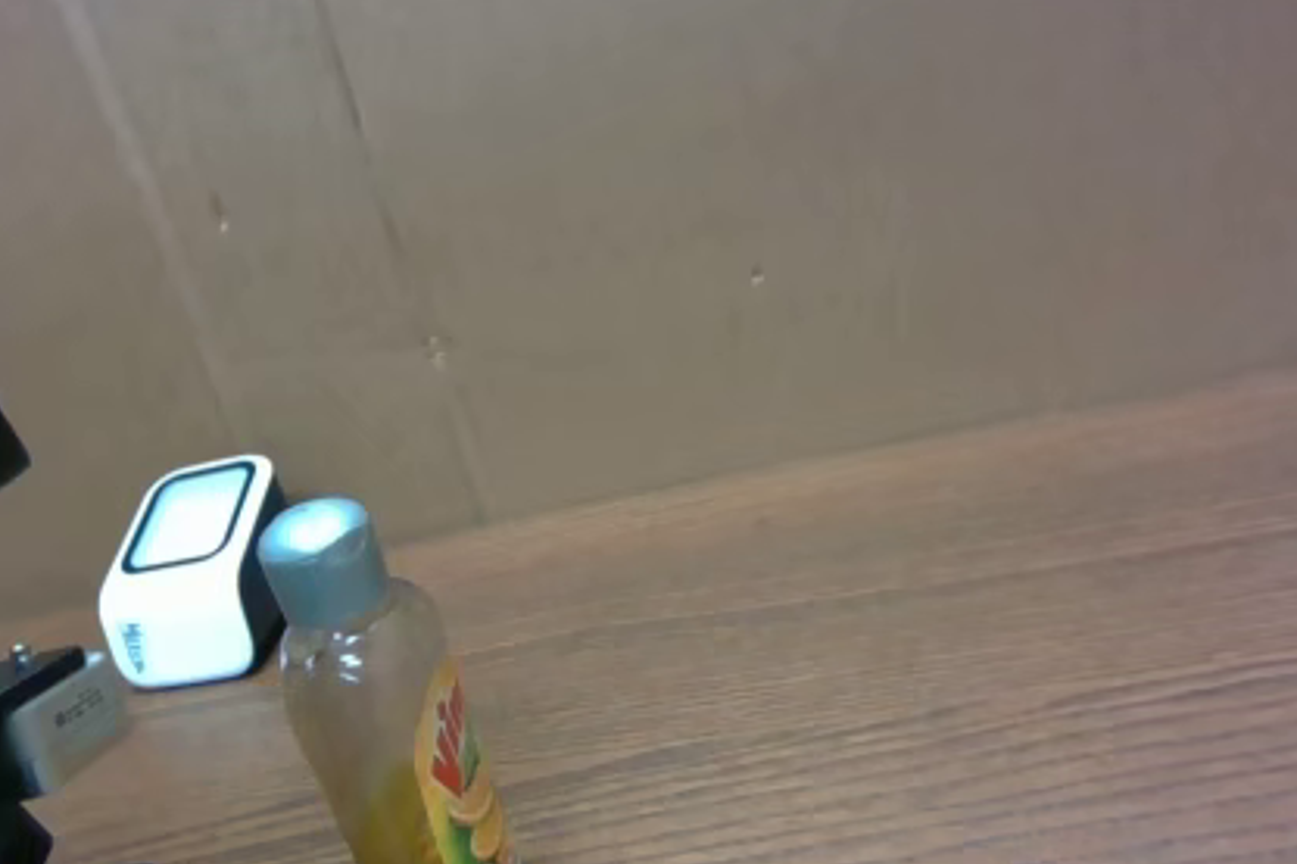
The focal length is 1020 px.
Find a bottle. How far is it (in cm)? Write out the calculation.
Pixel: (378, 718)
Endpoints: (322, 789), (476, 730)
Apparent span = sqrt((476 - 322)^2 + (789 - 730)^2) = 165 px
True span ≈ 4.7 cm
Distance from the camera = focal length * true span / apparent span = 1020 * 4.7 / 165 = 29.1 cm
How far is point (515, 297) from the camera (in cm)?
59.3
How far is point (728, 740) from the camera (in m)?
0.40
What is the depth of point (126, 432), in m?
0.67
